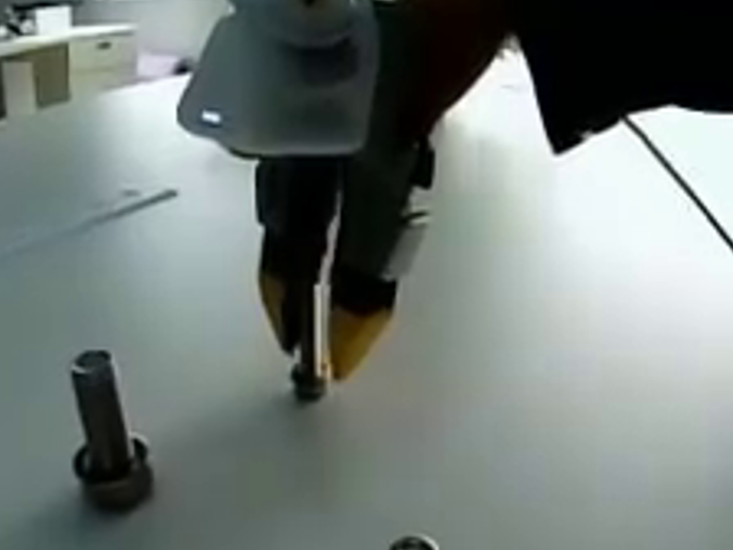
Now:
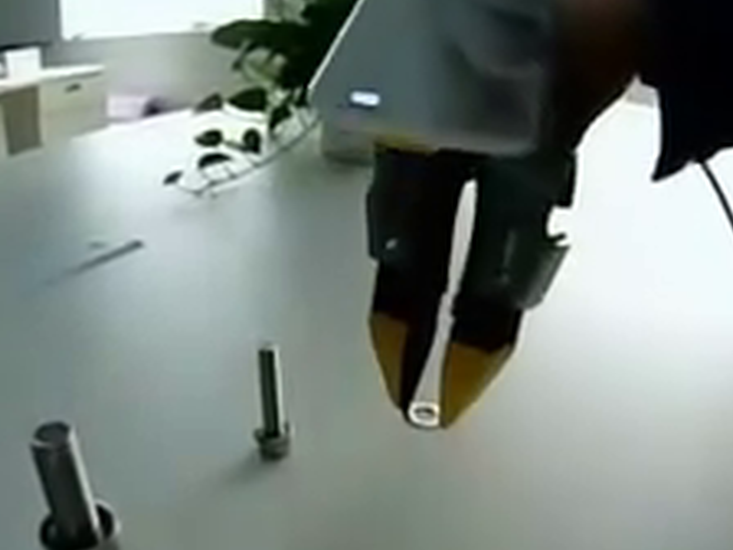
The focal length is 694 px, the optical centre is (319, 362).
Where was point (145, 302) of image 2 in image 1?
[182, 247]
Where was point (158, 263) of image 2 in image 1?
[194, 210]
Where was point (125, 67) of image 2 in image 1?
[157, 26]
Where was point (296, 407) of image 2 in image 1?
hidden
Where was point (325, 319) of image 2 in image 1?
hidden
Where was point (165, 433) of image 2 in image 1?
[201, 373]
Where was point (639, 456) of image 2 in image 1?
[672, 415]
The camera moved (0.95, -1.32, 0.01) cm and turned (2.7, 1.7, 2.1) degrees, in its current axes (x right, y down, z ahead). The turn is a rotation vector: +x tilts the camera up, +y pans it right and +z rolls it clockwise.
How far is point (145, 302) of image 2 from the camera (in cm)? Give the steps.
In image 1: (182, 247)
Lens distortion: small
Without the rotation = (182, 247) rotated by (-2.7, -1.7, -2.1) degrees = (158, 285)
Parallax in y = 285 - 302 = -17 px
Pixels from centre = 285 - 362 = -77 px
Depth = (focal length × move down - pixels from centre × move ahead) / parallax = (694 × (-1.32) - (-77) × 0.01) / (-17) = (-916.08 - (-0.77)) / (-17) = -915.31 / (-17) = 53.8 cm
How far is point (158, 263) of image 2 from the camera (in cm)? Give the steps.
In image 1: (194, 210)
Lens distortion: small
Without the rotation = (194, 210) rotated by (-2.7, -1.7, -2.1) degrees = (169, 248)
Parallax in y = 248 - 263 = -15 px
Pixels from centre = 248 - 362 = -114 px
Depth = (focal length × move down - pixels from centre × move ahead) / parallax = (694 × (-1.32) - (-114) × 0.01) / (-15) = (-916.08 - (-1.14)) / (-15) = -914.94 / (-15) = 61.0 cm
